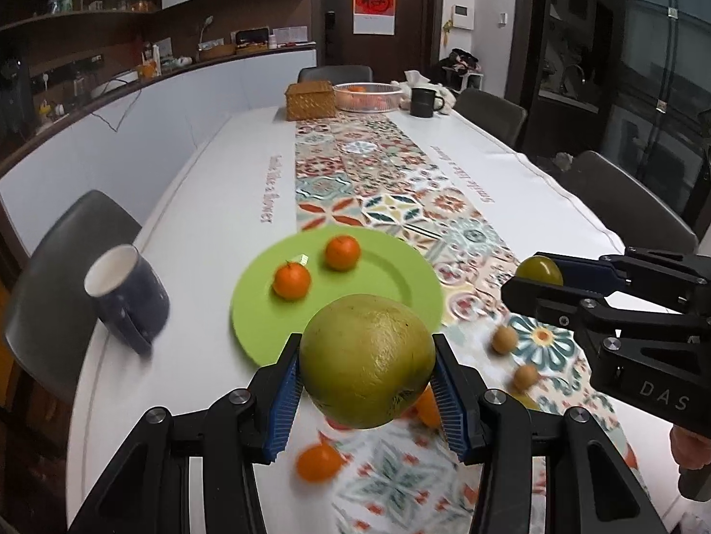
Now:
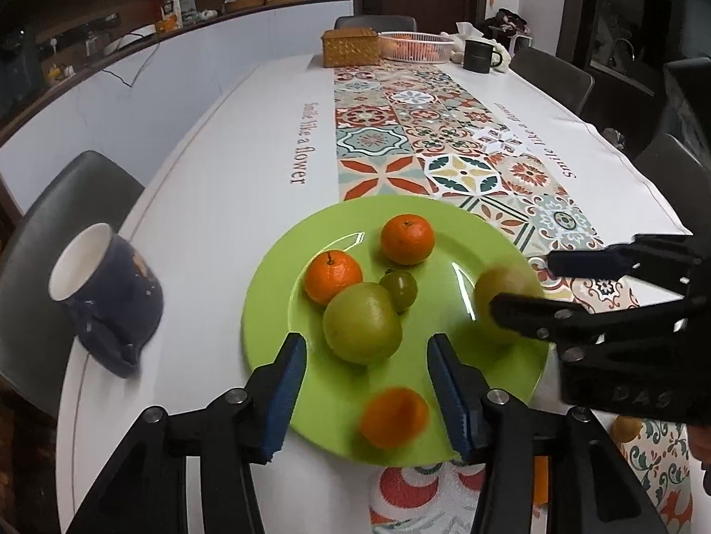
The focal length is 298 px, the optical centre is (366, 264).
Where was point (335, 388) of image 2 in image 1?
hidden
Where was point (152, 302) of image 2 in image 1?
[164, 304]
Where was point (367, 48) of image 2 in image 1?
[325, 102]
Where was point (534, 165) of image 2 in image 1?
[455, 195]
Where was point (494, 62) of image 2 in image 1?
[438, 106]
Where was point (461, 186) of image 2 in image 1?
[389, 218]
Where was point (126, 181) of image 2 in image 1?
[125, 218]
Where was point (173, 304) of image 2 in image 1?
[177, 308]
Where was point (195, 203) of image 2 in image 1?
[188, 237]
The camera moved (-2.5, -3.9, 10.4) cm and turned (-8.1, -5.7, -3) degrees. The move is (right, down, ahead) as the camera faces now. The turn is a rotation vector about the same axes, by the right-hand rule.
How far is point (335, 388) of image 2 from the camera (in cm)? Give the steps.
In image 1: hidden, so can't triangulate
Estimated depth: about 17.3 cm
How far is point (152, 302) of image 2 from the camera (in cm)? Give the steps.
In image 1: (164, 304)
Lens distortion: too large to triangulate
Estimated depth: about 19.8 cm
